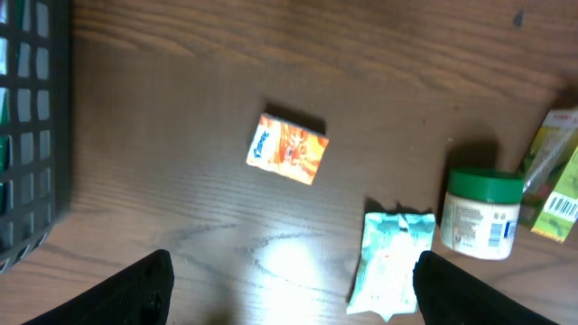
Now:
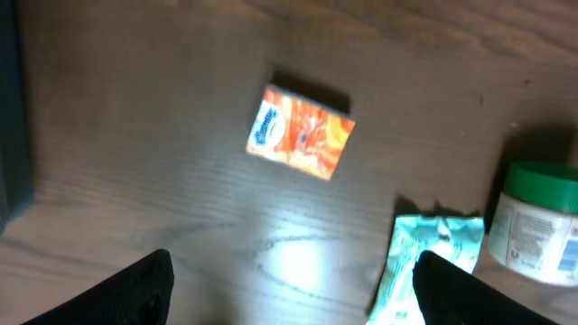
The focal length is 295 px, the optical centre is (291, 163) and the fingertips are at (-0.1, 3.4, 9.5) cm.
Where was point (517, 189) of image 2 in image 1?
[455, 188]
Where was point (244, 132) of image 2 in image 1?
[244, 149]
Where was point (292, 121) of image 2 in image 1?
[281, 140]
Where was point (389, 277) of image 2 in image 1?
[363, 265]
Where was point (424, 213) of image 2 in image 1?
[388, 211]
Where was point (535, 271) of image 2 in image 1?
[472, 249]
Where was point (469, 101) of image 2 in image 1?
[415, 123]
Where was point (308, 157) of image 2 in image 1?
[294, 167]
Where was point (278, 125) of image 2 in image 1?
[271, 143]
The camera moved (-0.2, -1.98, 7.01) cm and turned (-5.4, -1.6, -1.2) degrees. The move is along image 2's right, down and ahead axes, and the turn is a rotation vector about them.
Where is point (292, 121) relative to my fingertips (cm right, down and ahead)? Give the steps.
Match in image 1: (281, 140)
Lens distortion: small
Corrected for the turn = (281, 140) rotated by (5.4, 1.6, 1.2) degrees = (290, 112)
Disparity in y = 112 − 121 = -9 px, too small to triangulate
Estimated depth ≈ 22.4 cm
Right of the camera = (x − centre x) × depth ÷ focal length = (292 − 291) × 22.4 ÷ 295 = 0.1 cm
Down from the camera = (y − centre y) × depth ÷ focal length = (121 − 163) × 22.4 ÷ 295 = -3.2 cm
Offset = (right, down, depth) − fingertips = (0.1, -3.2, 22.4) − (-0.1, 3.4, 9.5) = (0.2, -6.6, 12.9) cm
Between the fingers? no
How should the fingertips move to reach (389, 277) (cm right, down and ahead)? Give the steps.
Match in image 1: (363, 265)
Lens distortion: small
Corrected for the turn = (363, 265) rotated by (5.4, 1.6, 1.2) degrees = (368, 237)
Disparity in y = 237 − 277 = -40 px
Pixels from centre = 237 − 163 = 74 px
Depth = (focal length × move down − pixels from centre × move ahead) ÷ disparity = (295 × (-1.98) − 74 × 7.01) ÷ (-40) = (-584.1 − 518.74) ÷ (-40) = -1102.84 ÷ (-40) = 27.6 cm
Right of the camera ≈ 9.2 cm
Down from the camera ≈ 10.8 cm
Offset = (right, down, depth) − fingertips = (9.2, 10.8, 27.6) − (-0.1, 3.4, 9.5) = (9.3, 7.4, 18.1) cm
Between the fingers? no
